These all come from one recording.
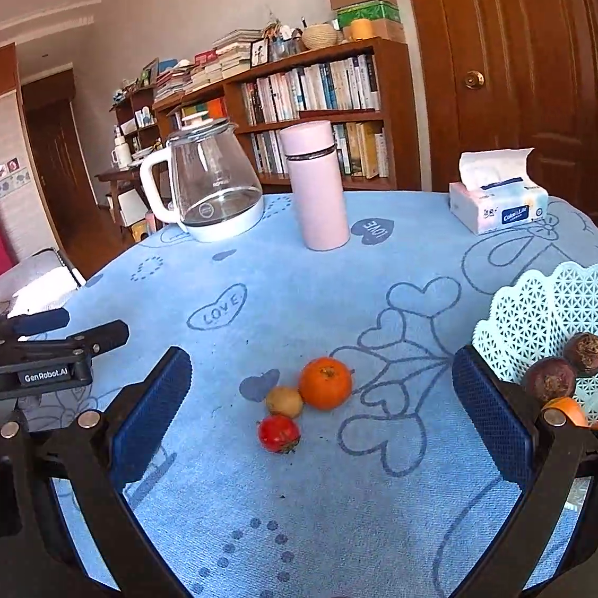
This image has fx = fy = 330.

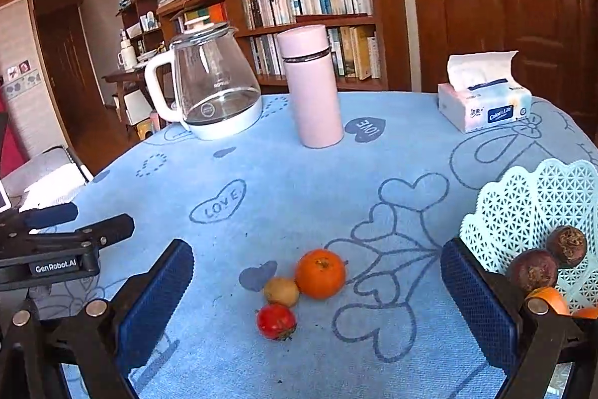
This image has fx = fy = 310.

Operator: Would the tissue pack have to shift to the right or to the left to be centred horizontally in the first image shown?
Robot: left
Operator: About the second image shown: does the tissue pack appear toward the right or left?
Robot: right
